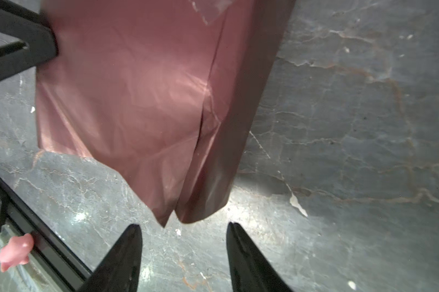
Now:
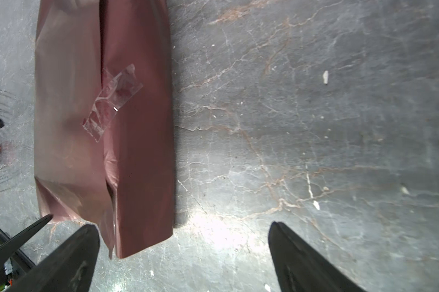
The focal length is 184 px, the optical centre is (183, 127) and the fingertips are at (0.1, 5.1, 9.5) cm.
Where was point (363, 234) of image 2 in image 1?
out of view
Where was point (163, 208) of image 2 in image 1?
[232, 164]
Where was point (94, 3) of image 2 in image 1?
out of view
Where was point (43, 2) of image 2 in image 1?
out of view
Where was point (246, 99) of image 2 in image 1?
[422, 32]
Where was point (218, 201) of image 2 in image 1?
[311, 171]
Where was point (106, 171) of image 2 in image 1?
[211, 85]
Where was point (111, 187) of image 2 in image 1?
[204, 118]
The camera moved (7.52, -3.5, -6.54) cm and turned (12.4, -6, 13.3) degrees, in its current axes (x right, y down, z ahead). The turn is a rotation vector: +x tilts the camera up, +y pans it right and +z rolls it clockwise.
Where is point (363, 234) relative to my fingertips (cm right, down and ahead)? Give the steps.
Same point in image 1: out of view, so can't triangulate
Depth by eye ≈ 12.5 cm
Right of the camera ≈ 12.3 cm
Down from the camera ≈ 6.8 cm
Offset = (right, down, depth) − fingertips = (12.3, 6.8, 12.5) − (0.1, 5.1, 9.5) = (12.2, 1.7, 3.0) cm
Between the fingers? no
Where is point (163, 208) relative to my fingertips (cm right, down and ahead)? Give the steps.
Same point in image 1: (232, 164)
Lens distortion: small
Corrected for the turn = (232, 164) rotated by (-12.4, 6, -13.3) degrees = (270, 194)
Disparity in x = 270 − 163 = 107 px
Pixels from centre = 270 − 183 = 87 px
Depth = (focal length × move right − pixels from centre × move ahead) / disparity = (184 × 7.52 − 87 × (-6.54)) / 107 = (1383.68 − (-568.98)) / 107 = 1952.66 / 107 = 18.2 cm
Right of the camera ≈ -2.0 cm
Down from the camera ≈ 7.5 cm
Offset = (right, down, depth) − fingertips = (-2.0, 7.5, 18.2) − (0.1, 5.1, 9.5) = (-2.1, 2.4, 8.7) cm
Between the fingers? no
